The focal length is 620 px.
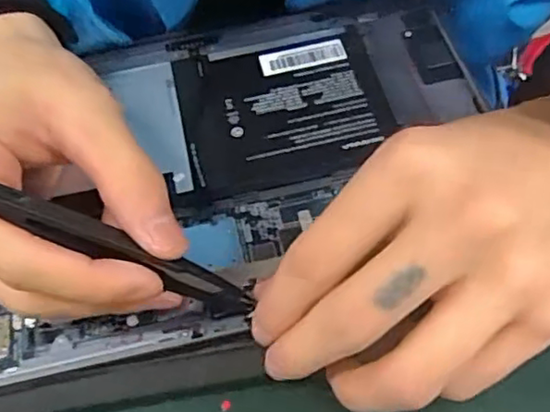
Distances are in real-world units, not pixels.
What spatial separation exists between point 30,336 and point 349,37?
211 mm

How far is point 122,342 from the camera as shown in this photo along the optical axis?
9.49 inches

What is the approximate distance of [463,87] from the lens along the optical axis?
305 mm

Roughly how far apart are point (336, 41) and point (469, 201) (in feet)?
0.555

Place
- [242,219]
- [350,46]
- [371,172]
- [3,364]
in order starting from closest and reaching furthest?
[371,172]
[3,364]
[242,219]
[350,46]

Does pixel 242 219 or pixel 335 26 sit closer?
pixel 242 219

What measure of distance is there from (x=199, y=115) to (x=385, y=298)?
0.507ft

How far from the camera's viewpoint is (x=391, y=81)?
1.015 ft

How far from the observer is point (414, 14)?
32.8 centimetres

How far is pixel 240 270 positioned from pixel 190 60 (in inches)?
4.93

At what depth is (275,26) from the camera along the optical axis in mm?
334

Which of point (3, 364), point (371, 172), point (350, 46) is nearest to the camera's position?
point (371, 172)

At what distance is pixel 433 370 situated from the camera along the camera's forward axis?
189 millimetres

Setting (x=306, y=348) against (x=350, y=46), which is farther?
(x=350, y=46)

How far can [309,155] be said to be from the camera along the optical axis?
28.6 centimetres

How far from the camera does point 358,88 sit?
0.304 m

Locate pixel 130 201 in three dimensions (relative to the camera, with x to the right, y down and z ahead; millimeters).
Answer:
(-48, -1, 206)

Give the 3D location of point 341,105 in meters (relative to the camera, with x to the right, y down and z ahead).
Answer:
(0.032, -0.048, 0.300)

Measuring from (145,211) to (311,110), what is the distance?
0.399 feet

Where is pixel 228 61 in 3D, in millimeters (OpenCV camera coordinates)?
(-24, -74, 318)

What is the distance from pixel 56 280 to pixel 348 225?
0.091 m

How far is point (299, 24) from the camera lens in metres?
0.331

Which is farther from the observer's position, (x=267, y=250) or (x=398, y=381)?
(x=267, y=250)
